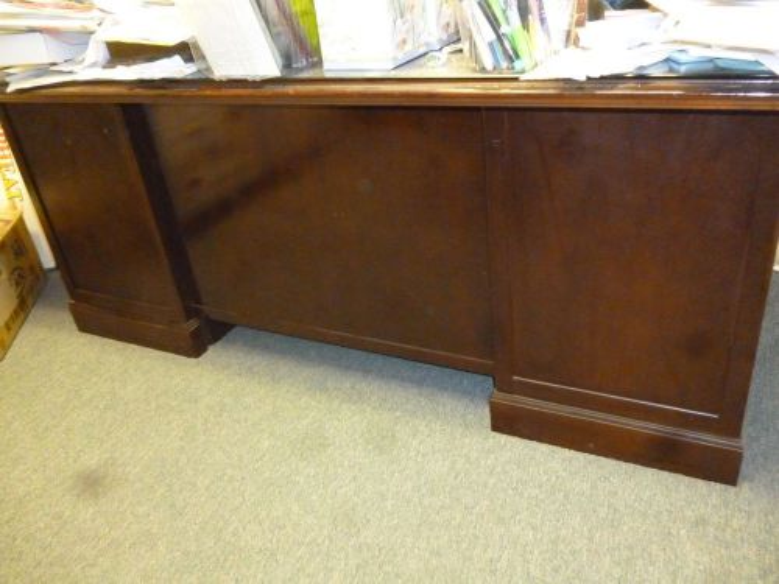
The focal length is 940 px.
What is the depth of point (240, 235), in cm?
200.9
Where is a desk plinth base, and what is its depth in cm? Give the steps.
Location: (617, 438)
Opposite edges: (489, 410), (739, 463)
Span in pixels = sqrt((739 - 489)^2 + (463 - 410)^2) = 256 px
Physical span ≈ 47.0 cm
Depth = focal length * physical span / span in pixels = 940 * 47.0 / 256 = 172.6 cm
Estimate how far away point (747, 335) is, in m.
1.570
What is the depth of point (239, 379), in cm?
210.5
